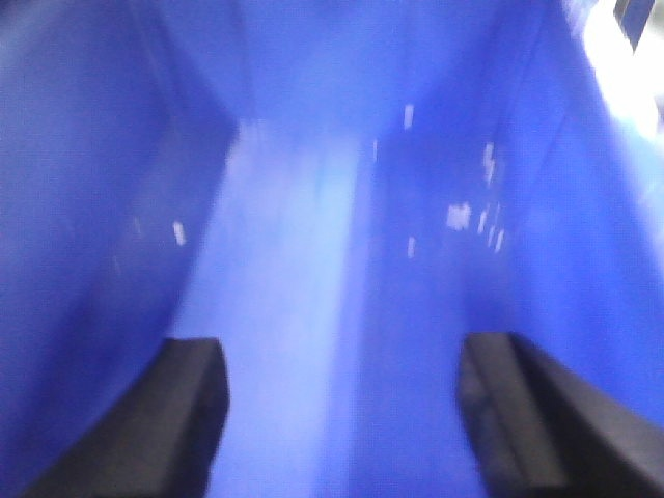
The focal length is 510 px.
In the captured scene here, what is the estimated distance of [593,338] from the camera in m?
0.256

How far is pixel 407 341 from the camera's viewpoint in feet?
1.178

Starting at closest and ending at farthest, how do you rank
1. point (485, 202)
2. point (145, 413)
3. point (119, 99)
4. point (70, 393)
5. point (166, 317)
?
point (145, 413) → point (70, 393) → point (166, 317) → point (119, 99) → point (485, 202)

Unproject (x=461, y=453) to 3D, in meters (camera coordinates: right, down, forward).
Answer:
(0.078, 0.134, 0.312)

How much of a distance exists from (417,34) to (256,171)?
0.181m

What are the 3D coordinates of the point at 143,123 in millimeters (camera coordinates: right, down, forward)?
(-163, -94, 449)

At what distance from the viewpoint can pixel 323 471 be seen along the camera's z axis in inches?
12.01

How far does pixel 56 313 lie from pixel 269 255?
15.2cm

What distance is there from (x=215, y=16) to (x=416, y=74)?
0.175 m

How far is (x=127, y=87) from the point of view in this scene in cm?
41.9

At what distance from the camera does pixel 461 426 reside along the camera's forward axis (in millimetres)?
324

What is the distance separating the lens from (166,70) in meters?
0.465

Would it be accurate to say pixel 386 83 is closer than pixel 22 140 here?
No

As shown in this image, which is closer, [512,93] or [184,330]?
[184,330]

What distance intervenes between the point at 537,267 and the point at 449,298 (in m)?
0.066

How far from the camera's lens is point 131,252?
0.412m

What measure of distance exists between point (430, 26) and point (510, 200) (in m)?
0.156

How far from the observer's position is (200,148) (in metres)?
0.490

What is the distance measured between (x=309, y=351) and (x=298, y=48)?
10.00 inches

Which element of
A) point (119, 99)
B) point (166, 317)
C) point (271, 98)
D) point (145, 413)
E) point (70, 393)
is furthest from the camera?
point (271, 98)

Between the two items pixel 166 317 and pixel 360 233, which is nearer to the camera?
pixel 166 317

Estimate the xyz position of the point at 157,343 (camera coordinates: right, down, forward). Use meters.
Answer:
(-0.125, 0.080, 0.369)

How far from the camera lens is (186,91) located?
48.2 centimetres
